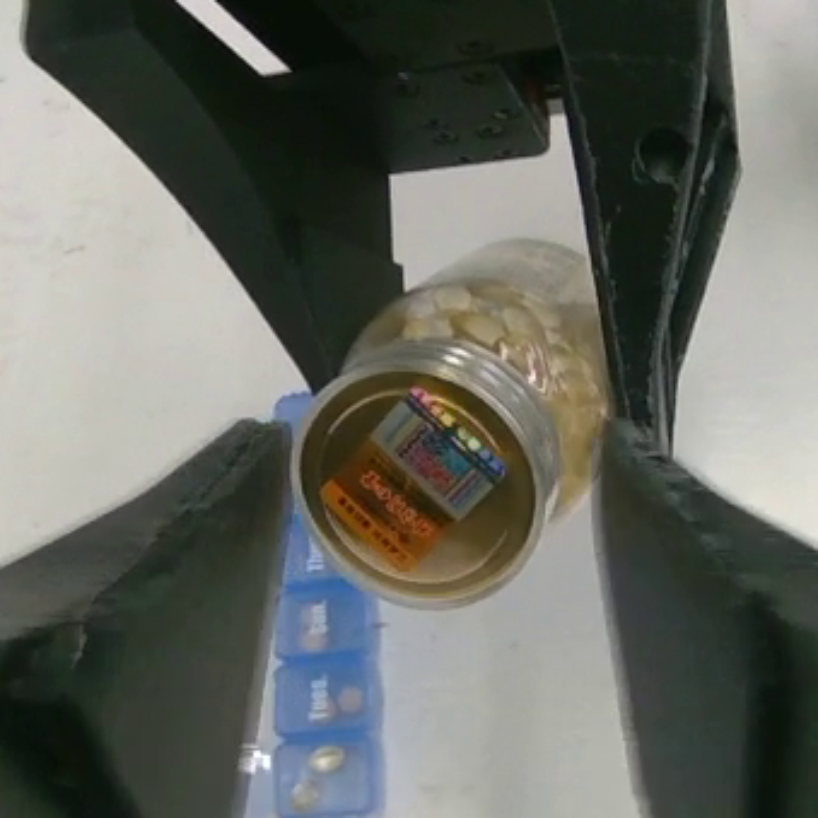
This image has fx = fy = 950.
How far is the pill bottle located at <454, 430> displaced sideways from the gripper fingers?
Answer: right: 0.1 in
